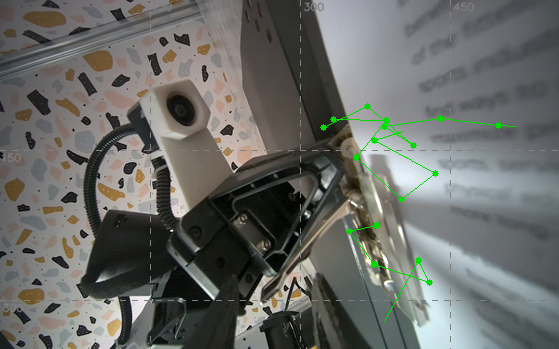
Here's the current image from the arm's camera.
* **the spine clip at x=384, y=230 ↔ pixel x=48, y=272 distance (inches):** 37.4
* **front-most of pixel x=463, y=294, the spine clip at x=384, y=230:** pixel x=463, y=294
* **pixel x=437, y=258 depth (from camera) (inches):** 2.6
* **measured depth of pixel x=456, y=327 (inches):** 2.8
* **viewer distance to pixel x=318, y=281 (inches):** 3.4
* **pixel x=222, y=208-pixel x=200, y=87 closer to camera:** pixel x=222, y=208
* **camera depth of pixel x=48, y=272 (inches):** 23.8
